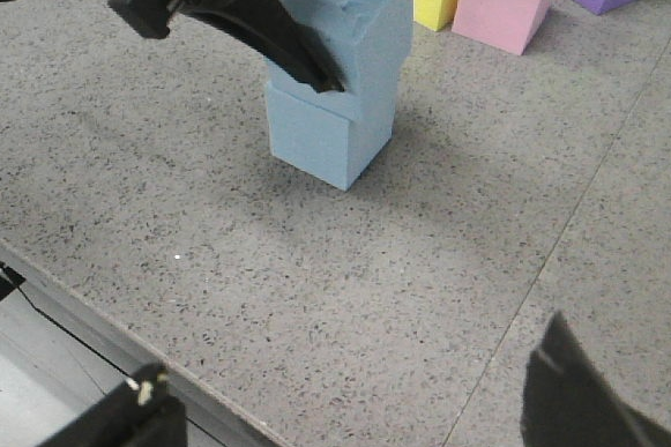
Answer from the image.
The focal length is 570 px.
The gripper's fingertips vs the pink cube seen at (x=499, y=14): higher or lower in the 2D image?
lower
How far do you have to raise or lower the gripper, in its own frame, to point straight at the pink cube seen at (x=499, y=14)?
up: 3.2 inches
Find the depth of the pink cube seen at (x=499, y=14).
around 17.1 inches
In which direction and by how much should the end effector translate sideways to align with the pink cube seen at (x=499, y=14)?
right: 4.6 inches
